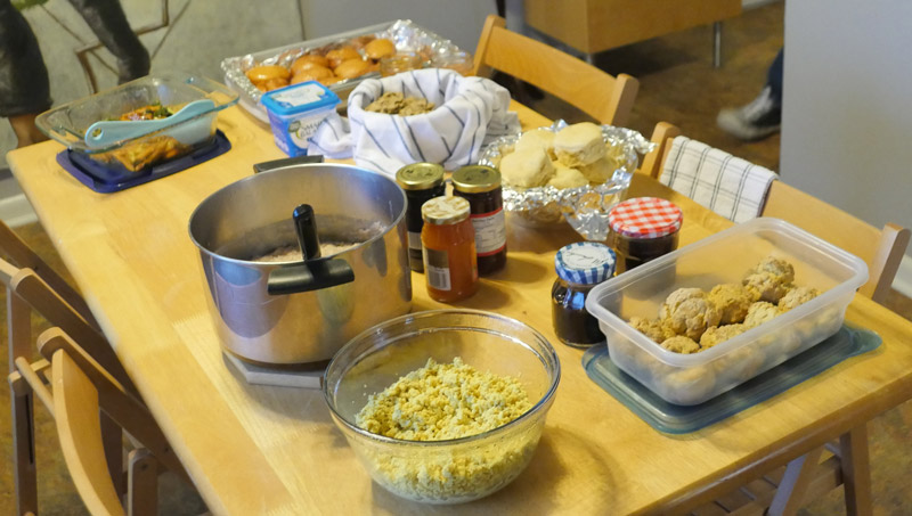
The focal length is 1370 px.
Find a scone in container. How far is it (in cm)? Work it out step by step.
Location: (709, 275)
Endpoints: (609, 345), (864, 265)
Size in pixels = √((864 − 609)² + (345 − 265)²) = 267 px
True size ≈ 30.1 cm
Distance = focal length × true size / size in pixels = 1370 × 30.1 / 267 = 154.4 cm
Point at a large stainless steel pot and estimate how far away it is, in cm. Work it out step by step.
Location: (312, 285)
Endpoints: (212, 294), (404, 223)
Size in pixels = √((404 − 212)² + (294 − 223)²) = 205 px
True size ≈ 23.4 cm
Distance = focal length × true size / size in pixels = 1370 × 23.4 / 205 = 156.4 cm
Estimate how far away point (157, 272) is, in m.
1.87
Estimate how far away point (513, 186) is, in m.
1.84
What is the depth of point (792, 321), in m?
1.49
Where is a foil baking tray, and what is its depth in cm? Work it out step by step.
Location: (342, 88)
Endpoints: (226, 81), (449, 40)
Size in pixels = √((449 − 226)² + (81 − 40)²) = 227 px
True size ≈ 42.1 cm
Distance = focal length × true size / size in pixels = 1370 × 42.1 / 227 = 254.1 cm
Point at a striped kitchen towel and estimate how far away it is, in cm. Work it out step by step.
Location: (417, 132)
Endpoints: (310, 139), (515, 114)
Size in pixels = √((515 − 310)² + (139 − 114)²) = 207 px
True size ≈ 30.9 cm
Distance = focal length × true size / size in pixels = 1370 × 30.9 / 207 = 204.5 cm
